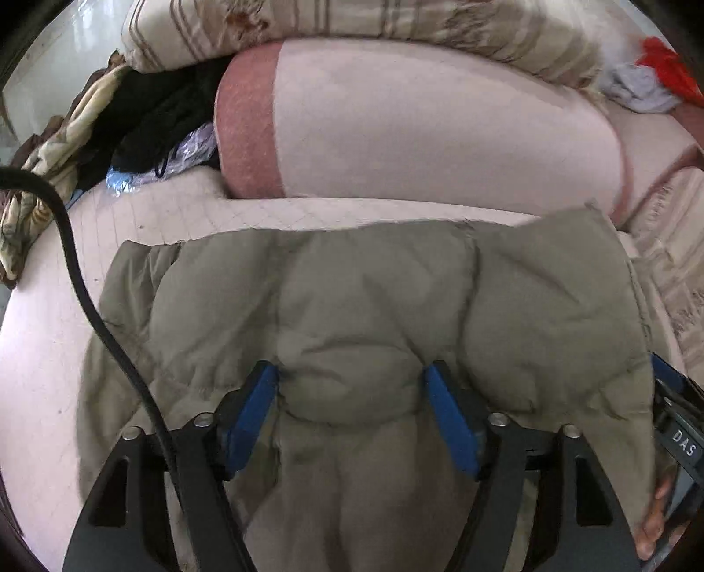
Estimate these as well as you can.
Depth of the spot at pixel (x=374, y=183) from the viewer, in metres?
Roughly 0.317m.

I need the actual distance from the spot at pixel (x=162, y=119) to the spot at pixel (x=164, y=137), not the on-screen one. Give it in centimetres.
Roughly 3.8cm.

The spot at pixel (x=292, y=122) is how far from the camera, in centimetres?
Roughly 26.1cm.

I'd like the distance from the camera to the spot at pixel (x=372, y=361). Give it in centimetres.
Roughly 11.3cm.

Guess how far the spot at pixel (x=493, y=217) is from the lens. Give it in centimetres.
Roughly 31.6cm.

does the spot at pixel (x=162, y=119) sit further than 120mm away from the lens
Yep.

